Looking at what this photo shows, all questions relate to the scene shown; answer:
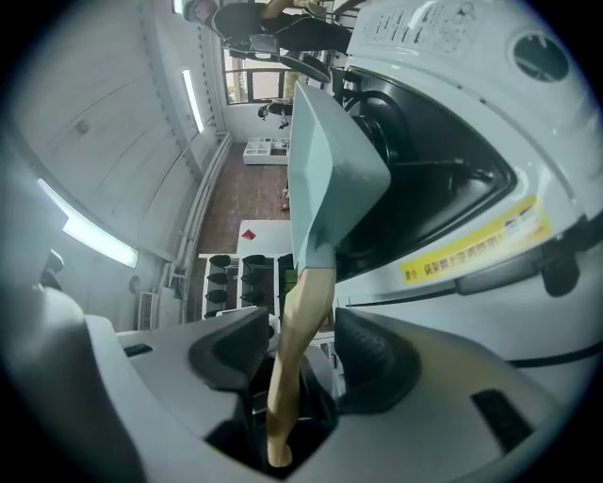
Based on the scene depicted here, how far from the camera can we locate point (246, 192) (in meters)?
2.854

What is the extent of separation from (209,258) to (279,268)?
0.856m

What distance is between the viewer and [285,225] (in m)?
1.940

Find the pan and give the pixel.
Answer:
[330, 171]

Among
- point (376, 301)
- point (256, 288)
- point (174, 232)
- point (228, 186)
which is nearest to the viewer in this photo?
point (376, 301)

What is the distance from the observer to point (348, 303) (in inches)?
12.72

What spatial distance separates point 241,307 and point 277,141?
3.837m

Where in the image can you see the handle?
(300, 312)

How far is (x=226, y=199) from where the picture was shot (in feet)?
8.929

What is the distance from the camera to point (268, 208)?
2.762 m

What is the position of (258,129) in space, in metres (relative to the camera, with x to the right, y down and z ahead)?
(-1.206, -3.048, 3.286)

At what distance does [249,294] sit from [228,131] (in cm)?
428.1

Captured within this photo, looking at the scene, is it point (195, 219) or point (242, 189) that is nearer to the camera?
point (195, 219)

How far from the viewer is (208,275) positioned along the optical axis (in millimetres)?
1454

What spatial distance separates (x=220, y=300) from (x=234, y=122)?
430.4cm

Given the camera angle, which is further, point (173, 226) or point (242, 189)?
point (242, 189)

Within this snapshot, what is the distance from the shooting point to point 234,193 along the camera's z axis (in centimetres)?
280.1

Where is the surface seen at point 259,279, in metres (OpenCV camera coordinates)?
(-0.484, 0.459, 1.550)

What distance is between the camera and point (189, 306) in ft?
5.894
